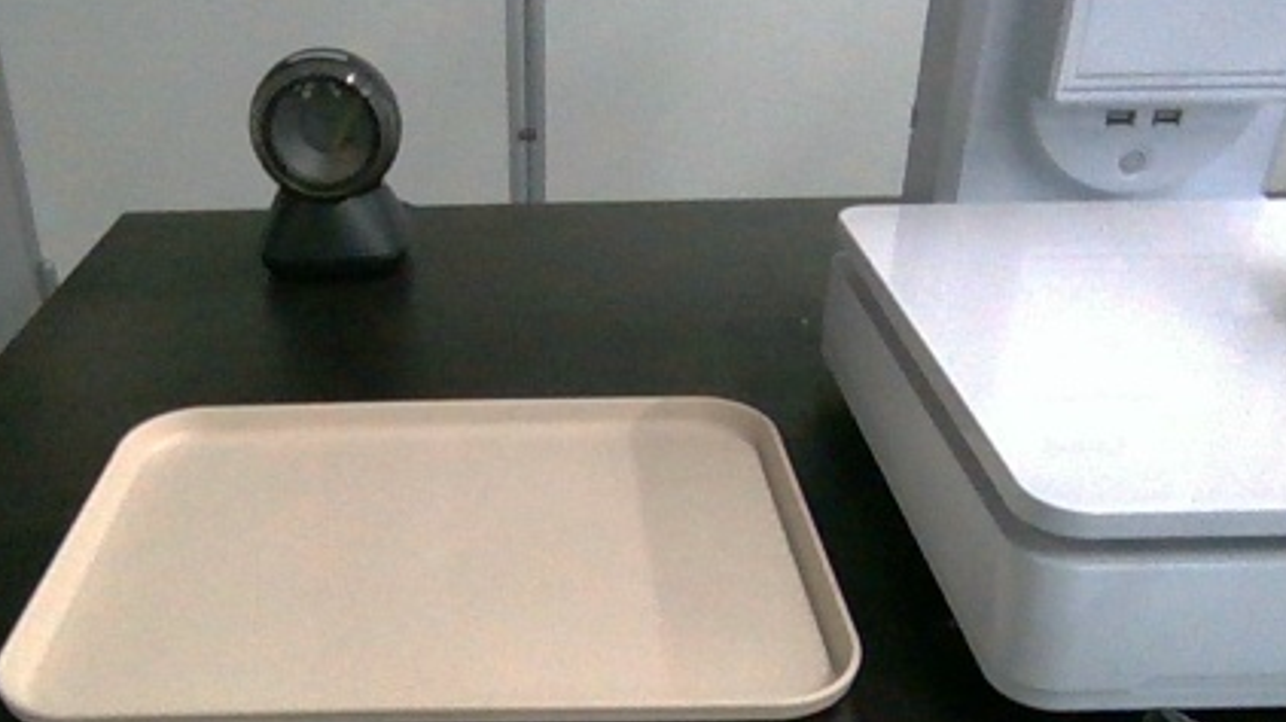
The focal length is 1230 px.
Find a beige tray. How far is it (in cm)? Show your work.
Location: (443, 559)
Endpoints: (51, 569), (822, 557)
Apparent span = √((822 − 51)² + (569 − 557)²) = 771 px
True span ≈ 30.4 cm
Depth = focal length × true span / apparent span = 1230 × 30.4 / 771 = 48.5 cm
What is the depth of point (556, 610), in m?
0.468
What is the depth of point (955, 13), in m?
0.658
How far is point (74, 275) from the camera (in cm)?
77.9
